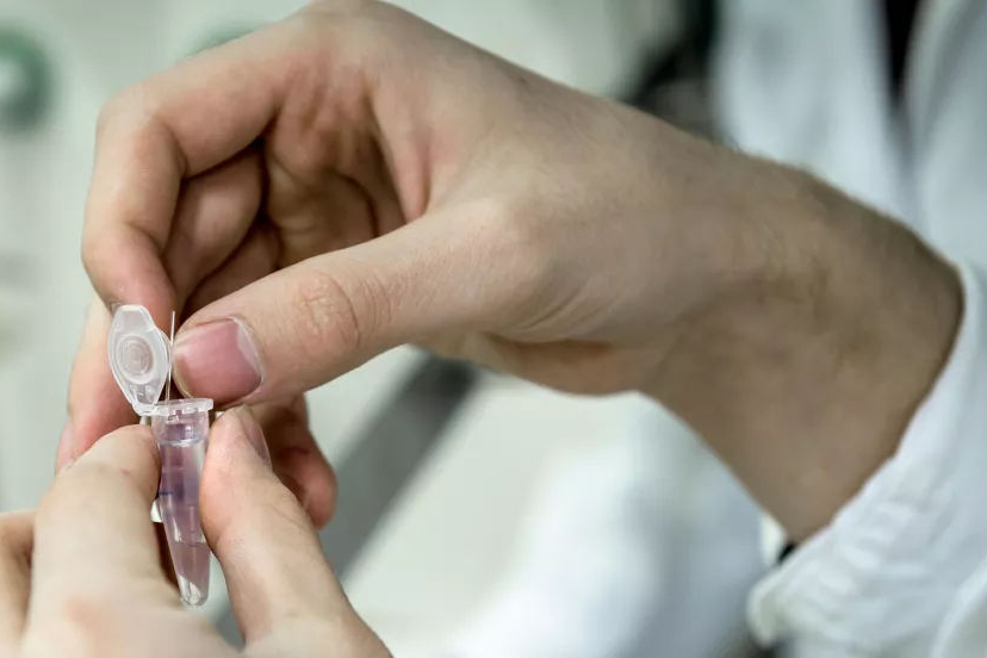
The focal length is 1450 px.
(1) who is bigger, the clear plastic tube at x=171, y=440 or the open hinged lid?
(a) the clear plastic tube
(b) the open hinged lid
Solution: a
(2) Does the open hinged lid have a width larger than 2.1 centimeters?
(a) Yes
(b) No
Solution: b
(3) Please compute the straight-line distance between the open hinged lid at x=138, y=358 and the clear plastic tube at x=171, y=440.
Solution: 1.6 centimeters.
